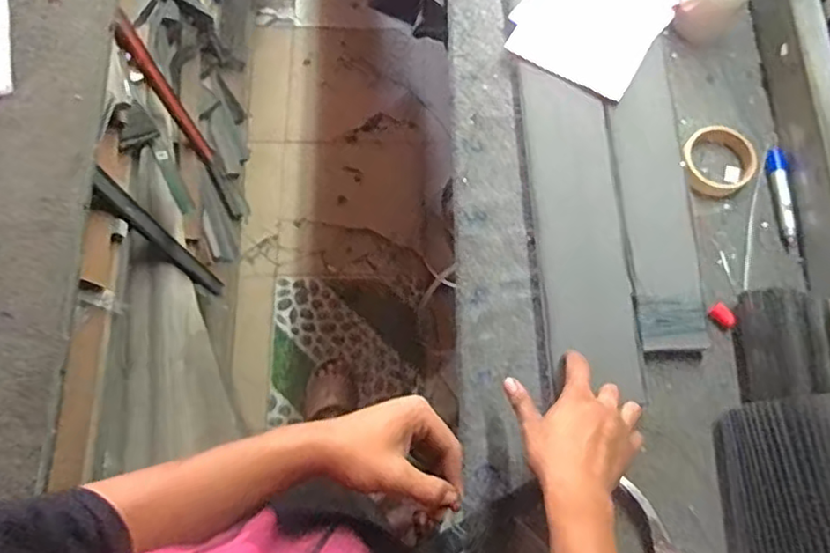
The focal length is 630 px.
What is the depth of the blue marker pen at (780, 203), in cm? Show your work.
Edge pixels: (773, 146), (790, 249)
Real size parallel to the image plane ≈ 13.0 cm
Size in the image = √((790 − 773)² + (249 − 146)²) = 104 px
Depth = focal length × real size / size in the image = 630 × 13.0 / 104 = 78.8 cm
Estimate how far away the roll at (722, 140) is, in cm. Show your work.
Edge pixels: (683, 162), (758, 162)
Real size parallel to the image plane ≈ 9.5 cm
Size in the image = 758 − 683 = 75 px
Depth = focal length × real size / size in the image = 630 × 9.5 / 75 = 79.8 cm
